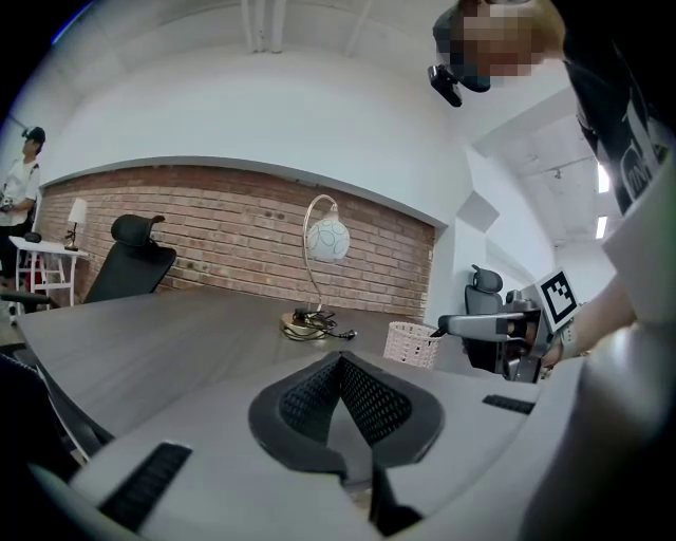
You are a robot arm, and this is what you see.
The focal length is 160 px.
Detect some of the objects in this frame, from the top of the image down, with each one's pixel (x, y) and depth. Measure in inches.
table lamp: [329, 239], 17.2 in
white woven basket: [408, 342], 8.2 in

